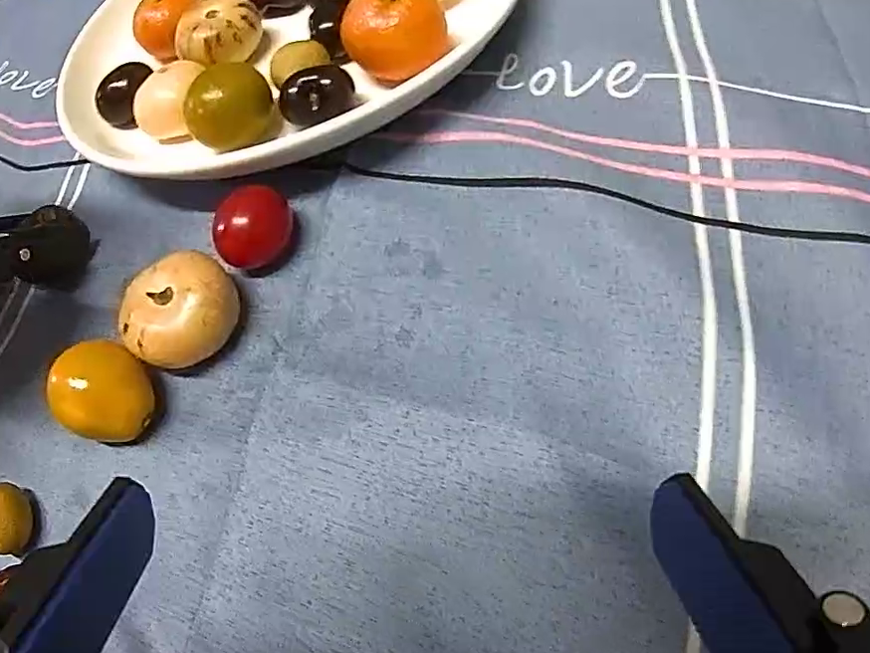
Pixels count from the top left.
Question: Would choosing the orange fruit at [394, 25] be an error if the request was for whichever of the orange fruit at [394, 25] and the small yellow fruit at [2, 511] is further left in the image?
Answer: yes

Question: In a copy of this image mirrored left-to-right, is the small yellow fruit at [2, 511] to the left or right of the red tomato at [251, 228]?
Answer: right

Question: To reach the red tomato at [251, 228] from the image centre, should the gripper move away from or towards the image's right edge?
Answer: away from

